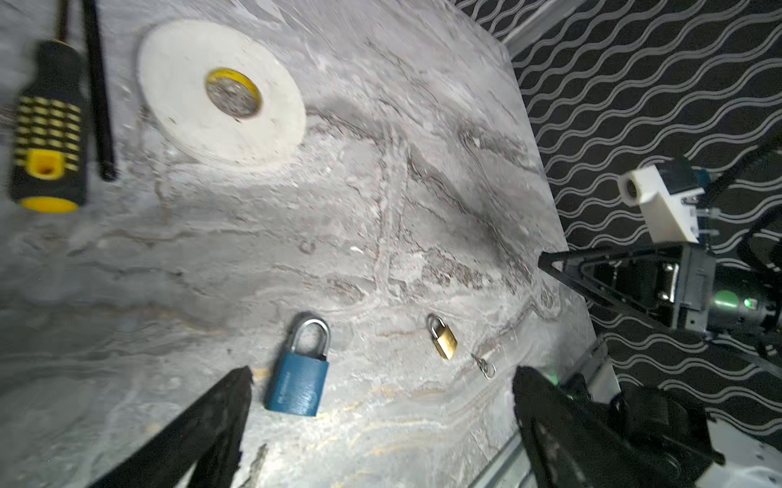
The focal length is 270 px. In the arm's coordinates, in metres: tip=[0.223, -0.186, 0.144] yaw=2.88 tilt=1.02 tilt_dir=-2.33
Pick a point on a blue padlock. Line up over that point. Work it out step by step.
Blue padlock: at (299, 378)
Going straight down, the gripper lands at: (264, 367)
Gap right in the image ≈ 0.022 m
Gap up in the image ≈ -0.008 m
Image right, in the arm's axes = (cos(yaw), sin(yaw)) = (cos(2.88), sin(2.88)) = (-0.966, 0.259)
Image up, in the arm's axes = (-sin(yaw), cos(yaw)) = (-0.259, -0.966)
Move = gap right · image right + gap up · image up = 0.022 · (-0.966, 0.259) + (-0.008) · (-0.259, -0.966) = (-0.019, 0.013) m
New position = tip + move = (0.223, -0.186) + (-0.019, 0.013) = (0.204, -0.173) m
Distance to move = √((-0.019)² + 0.013²) = 0.023 m
Lined up before moving (within 0.02 m)? 0.023 ≥ 0.02, so no
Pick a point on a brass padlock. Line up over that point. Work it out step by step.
Brass padlock: at (444, 339)
Going straight down, the gripper lands at: (264, 367)
Gap right in the image ≈ 0.183 m
Gap up in the image ≈ 0.017 m
Image right, in the arm's axes = (cos(yaw), sin(yaw)) = (cos(2.88), sin(2.88)) = (-0.966, 0.259)
Image up, in the arm's axes = (-sin(yaw), cos(yaw)) = (-0.259, -0.966)
Move = gap right · image right + gap up · image up = 0.183 · (-0.966, 0.259) + 0.017 · (-0.259, -0.966) = (-0.181, 0.031) m
New position = tip + move = (0.223, -0.186) + (-0.181, 0.031) = (0.042, -0.155) m
Distance to move = √((-0.181)² + 0.031²) = 0.184 m
Lined up before moving (within 0.02 m)? 0.184 ≥ 0.02, so no
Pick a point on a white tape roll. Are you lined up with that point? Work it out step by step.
White tape roll: at (188, 48)
Going straight down, the gripper lands at: (264, 367)
Gap right in the image ≈ -0.091 m
Gap up in the image ≈ 0.208 m
Image right, in the arm's axes = (cos(yaw), sin(yaw)) = (cos(2.88), sin(2.88)) = (-0.966, 0.259)
Image up, in the arm's axes = (-sin(yaw), cos(yaw)) = (-0.259, -0.966)
Move = gap right · image right + gap up · image up = -0.091 · (-0.966, 0.259) + 0.208 · (-0.259, -0.966) = (0.034, -0.224) m
New position = tip + move = (0.223, -0.186) + (0.034, -0.224) = (0.257, -0.410) m
Distance to move = √(0.034² + (-0.224)²) = 0.227 m
Lined up (within 0.02 m)? 0.227 ≥ 0.02, so no
